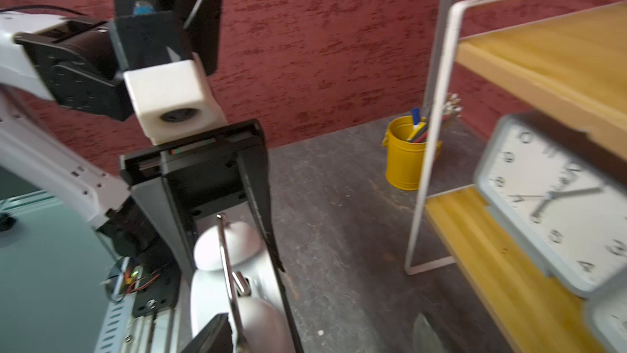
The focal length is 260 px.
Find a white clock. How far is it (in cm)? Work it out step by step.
Position in the image: (581, 224)
Edge pixels: (532, 261), (595, 169)
Apparent size = sqrt((595 - 532)^2 + (261 - 169)^2) = 112 px
True size: about 9.4 cm
Depth = focal length * true size / apparent size = 260 * 9.4 / 112 = 21.8 cm
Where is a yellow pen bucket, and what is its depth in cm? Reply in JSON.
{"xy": [406, 154], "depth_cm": 49.3}
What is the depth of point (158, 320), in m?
0.42
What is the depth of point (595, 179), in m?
0.20
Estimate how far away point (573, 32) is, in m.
0.19
